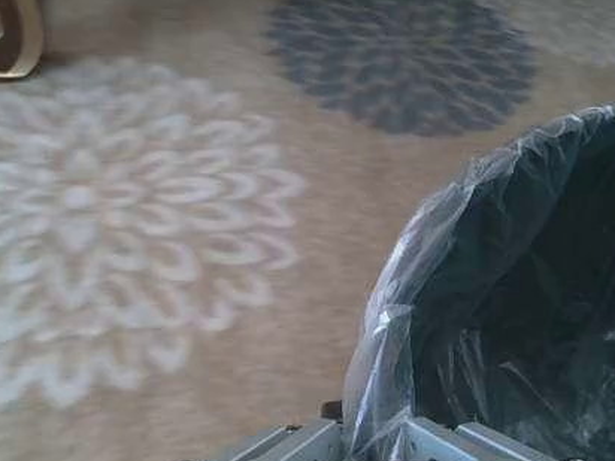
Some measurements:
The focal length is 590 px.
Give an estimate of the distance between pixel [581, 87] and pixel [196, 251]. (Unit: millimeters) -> 574 mm
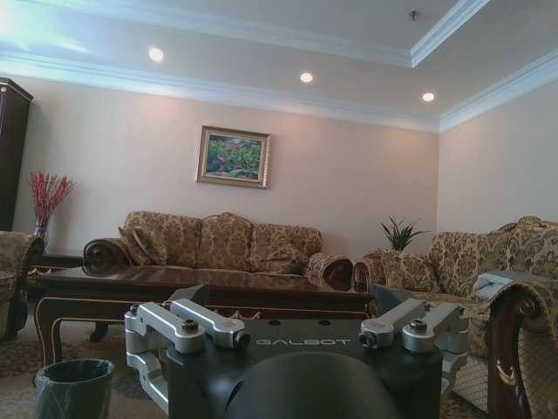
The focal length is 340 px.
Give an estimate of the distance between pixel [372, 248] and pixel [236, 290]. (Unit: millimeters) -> 2653 mm
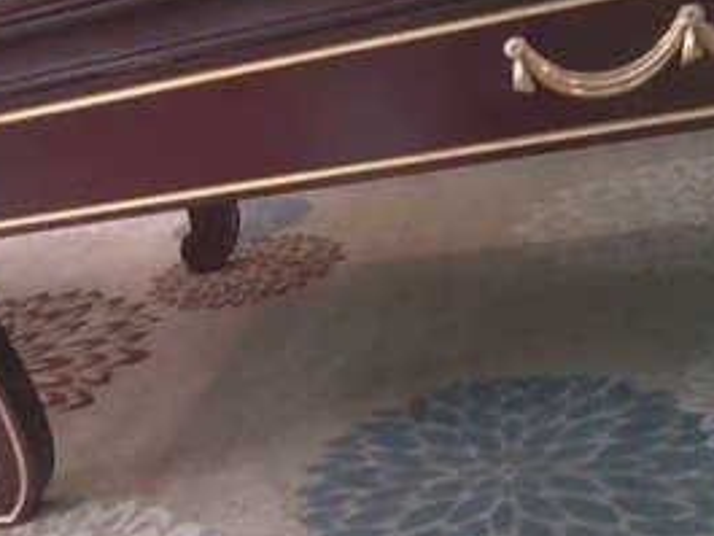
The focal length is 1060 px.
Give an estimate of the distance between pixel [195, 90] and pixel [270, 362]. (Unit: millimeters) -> 529 mm
